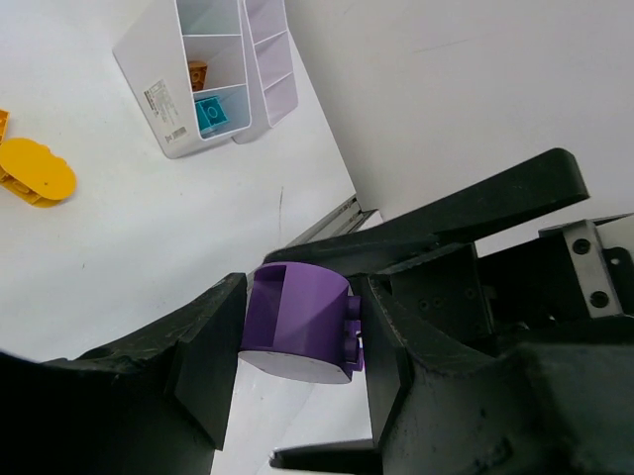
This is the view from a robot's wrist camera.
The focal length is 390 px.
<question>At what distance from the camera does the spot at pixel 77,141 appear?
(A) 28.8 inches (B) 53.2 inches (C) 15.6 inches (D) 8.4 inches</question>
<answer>(C) 15.6 inches</answer>
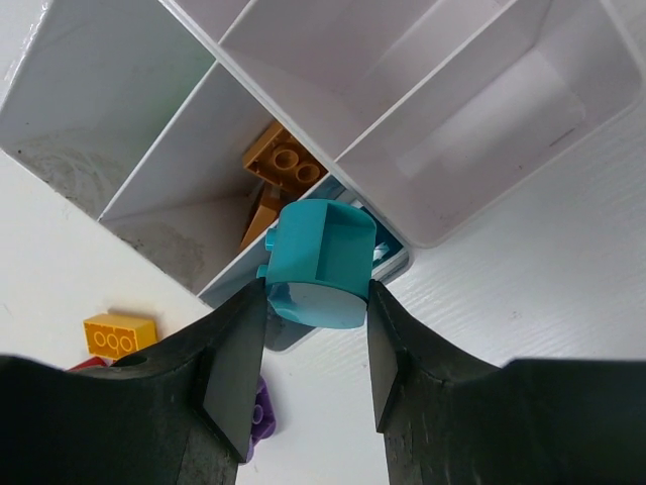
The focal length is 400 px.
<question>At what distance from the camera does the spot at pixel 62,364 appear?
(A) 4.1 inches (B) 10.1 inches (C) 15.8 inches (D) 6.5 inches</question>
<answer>(C) 15.8 inches</answer>
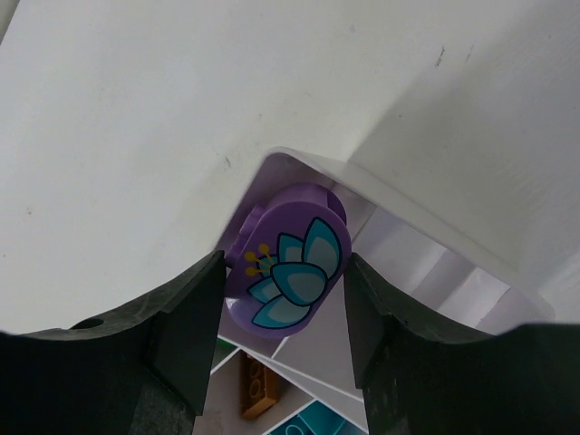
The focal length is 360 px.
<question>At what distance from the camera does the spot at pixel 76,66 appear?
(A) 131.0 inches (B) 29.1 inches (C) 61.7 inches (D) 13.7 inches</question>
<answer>(D) 13.7 inches</answer>
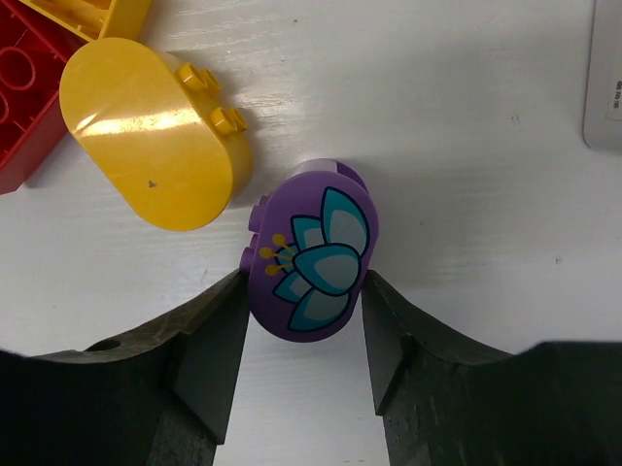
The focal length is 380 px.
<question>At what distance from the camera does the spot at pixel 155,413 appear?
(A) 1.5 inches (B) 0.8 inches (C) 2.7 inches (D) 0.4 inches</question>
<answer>(C) 2.7 inches</answer>
